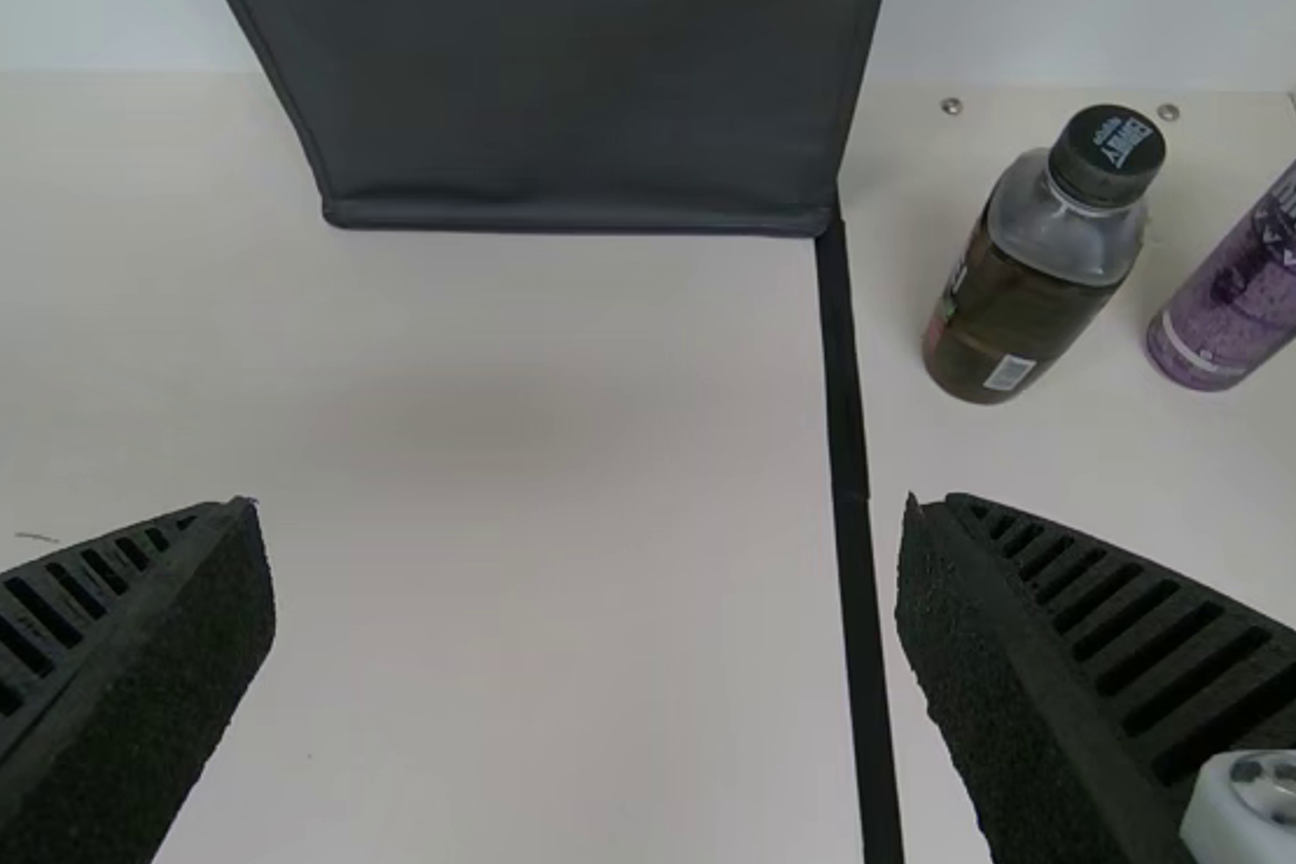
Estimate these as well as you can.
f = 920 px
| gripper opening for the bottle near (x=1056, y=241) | 7 centimetres |
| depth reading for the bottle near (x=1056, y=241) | 38 centimetres |
